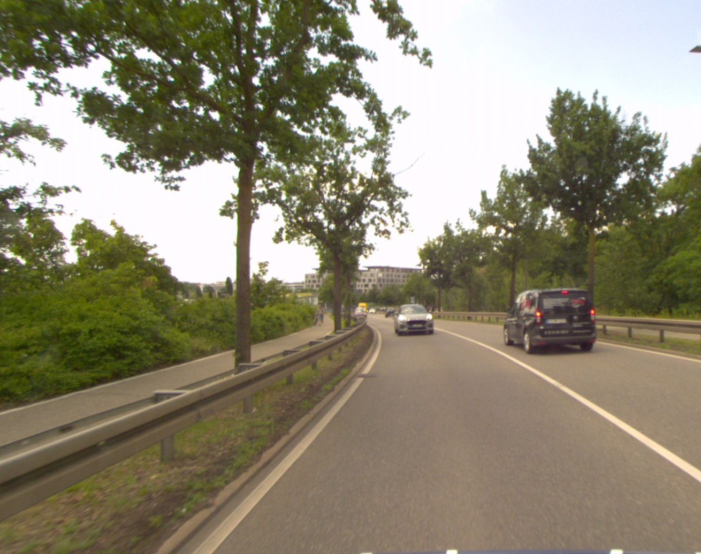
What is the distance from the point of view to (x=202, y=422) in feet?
16.0

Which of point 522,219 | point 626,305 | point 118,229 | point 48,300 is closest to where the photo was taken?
point 48,300

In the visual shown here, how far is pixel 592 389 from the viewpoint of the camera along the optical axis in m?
7.91

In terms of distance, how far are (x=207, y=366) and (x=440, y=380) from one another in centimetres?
623

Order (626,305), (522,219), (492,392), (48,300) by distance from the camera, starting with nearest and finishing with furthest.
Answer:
(492,392)
(48,300)
(522,219)
(626,305)

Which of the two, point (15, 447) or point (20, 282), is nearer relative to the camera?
point (15, 447)

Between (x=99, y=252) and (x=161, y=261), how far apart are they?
1.61m

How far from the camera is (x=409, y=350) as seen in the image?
661 inches

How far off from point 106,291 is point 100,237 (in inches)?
156

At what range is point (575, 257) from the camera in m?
52.2

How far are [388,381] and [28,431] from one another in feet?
19.0

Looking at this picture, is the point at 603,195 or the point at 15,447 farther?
the point at 603,195

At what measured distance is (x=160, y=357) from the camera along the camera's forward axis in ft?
40.5

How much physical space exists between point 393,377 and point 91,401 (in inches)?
214

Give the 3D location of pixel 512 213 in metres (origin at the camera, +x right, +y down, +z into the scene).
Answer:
(10.40, -4.01, 29.45)

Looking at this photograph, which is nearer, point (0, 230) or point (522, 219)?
point (0, 230)

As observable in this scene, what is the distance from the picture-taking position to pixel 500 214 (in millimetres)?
30734

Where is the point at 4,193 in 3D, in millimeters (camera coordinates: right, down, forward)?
(-6364, -1540, 11113)

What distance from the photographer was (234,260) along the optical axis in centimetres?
835

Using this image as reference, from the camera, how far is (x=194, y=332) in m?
16.0

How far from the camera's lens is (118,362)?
443 inches

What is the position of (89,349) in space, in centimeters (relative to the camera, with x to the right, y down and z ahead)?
(-450, 134, 994)

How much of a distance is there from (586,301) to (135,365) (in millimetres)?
9826
